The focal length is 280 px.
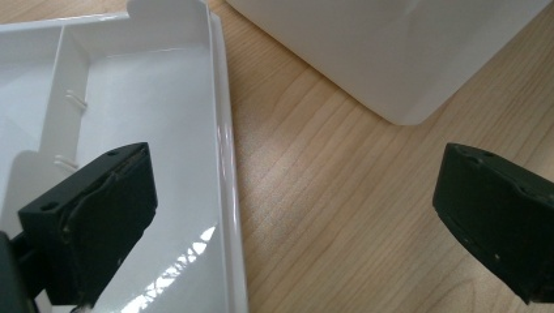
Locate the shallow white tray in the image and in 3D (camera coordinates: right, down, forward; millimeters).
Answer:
(131, 103), at (-84, -31, 163)

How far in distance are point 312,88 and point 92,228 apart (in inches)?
5.20

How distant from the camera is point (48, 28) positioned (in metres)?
0.15

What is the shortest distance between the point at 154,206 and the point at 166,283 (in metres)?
0.06

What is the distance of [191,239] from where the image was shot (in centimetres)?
13.5

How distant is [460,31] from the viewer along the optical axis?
0.283 ft

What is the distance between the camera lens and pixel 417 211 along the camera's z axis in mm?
138

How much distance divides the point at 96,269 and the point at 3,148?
0.469 ft

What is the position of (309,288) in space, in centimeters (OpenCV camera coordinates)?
(1.4, 5.9, 12.6)

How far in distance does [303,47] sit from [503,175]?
121mm

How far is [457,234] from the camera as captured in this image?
0.07 m

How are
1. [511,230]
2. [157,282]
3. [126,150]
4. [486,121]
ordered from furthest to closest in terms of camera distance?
[486,121], [157,282], [126,150], [511,230]

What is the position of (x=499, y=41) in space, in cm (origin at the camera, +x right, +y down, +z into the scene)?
(6.7, -3.5, 8.5)

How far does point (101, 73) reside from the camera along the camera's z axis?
17.1 cm

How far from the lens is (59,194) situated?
0.06 metres

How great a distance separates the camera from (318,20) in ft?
0.44

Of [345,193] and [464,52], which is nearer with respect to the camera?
[464,52]

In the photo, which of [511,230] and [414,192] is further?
[414,192]
